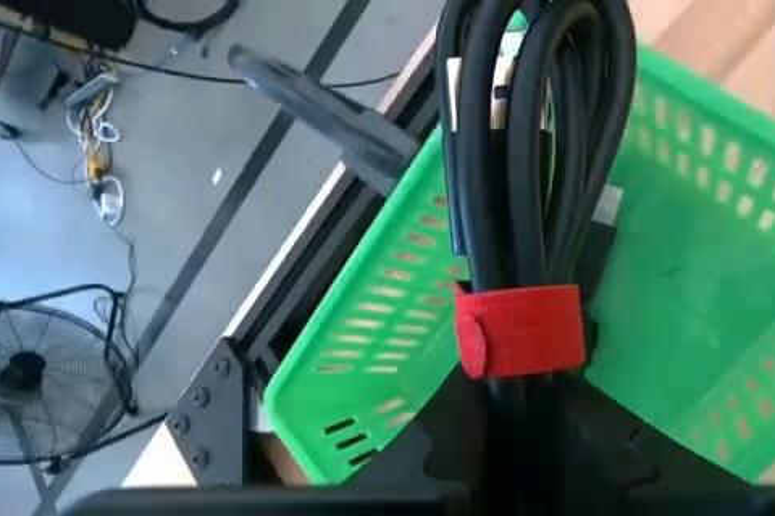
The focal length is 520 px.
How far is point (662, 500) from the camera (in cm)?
5.0
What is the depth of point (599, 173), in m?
0.093
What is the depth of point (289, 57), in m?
1.429
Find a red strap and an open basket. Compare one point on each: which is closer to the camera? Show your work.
Red strap: at (522, 332), depth: about 8.1 cm
Open basket: at (753, 307), depth: about 15.2 cm
Comparison: 8.1 < 15.2
Closer to the camera: red strap
